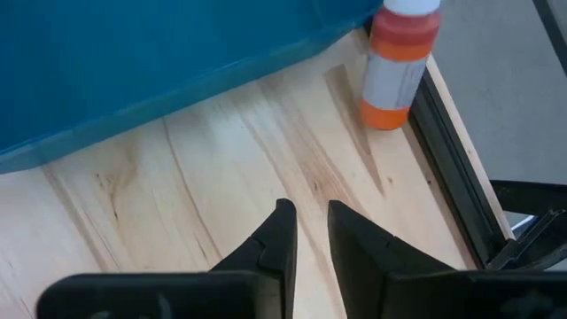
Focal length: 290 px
pre-approach end effector alignment for the orange bottle at 399,64 (centimetres)	right 6, up 5
the orange bottle at 399,64 offset from the fingertips along pointing direction (centimetres)	9
